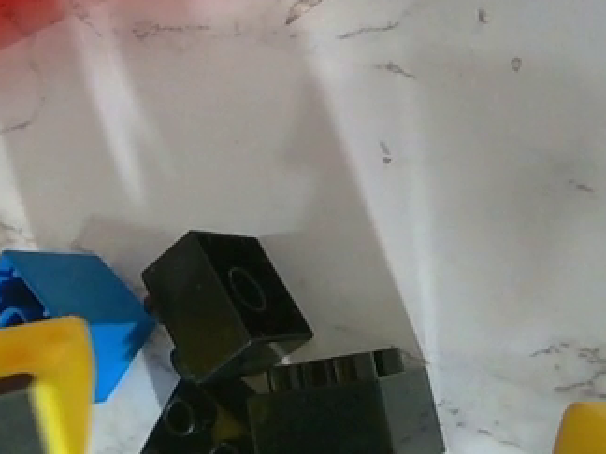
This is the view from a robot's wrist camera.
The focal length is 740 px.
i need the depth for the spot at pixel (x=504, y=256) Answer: 175mm
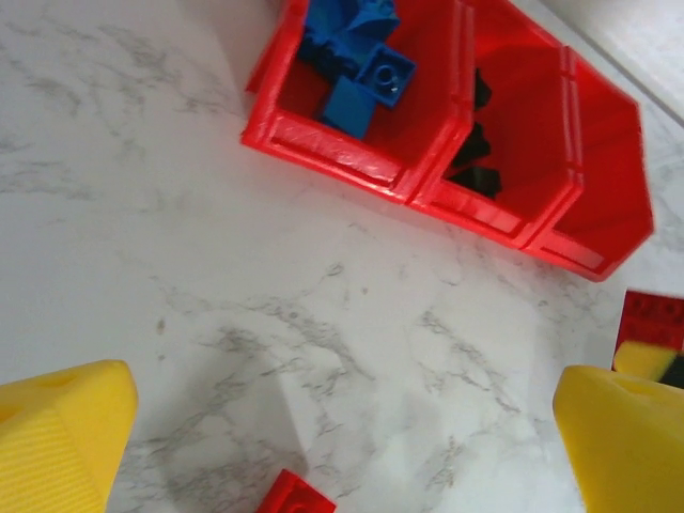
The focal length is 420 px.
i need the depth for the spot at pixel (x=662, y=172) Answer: 601mm
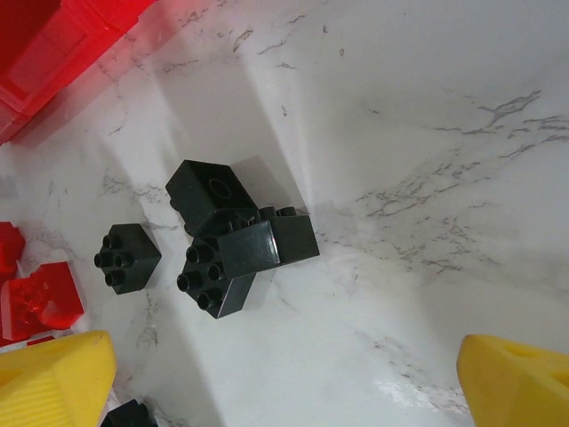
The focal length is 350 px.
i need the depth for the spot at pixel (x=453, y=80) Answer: 129mm
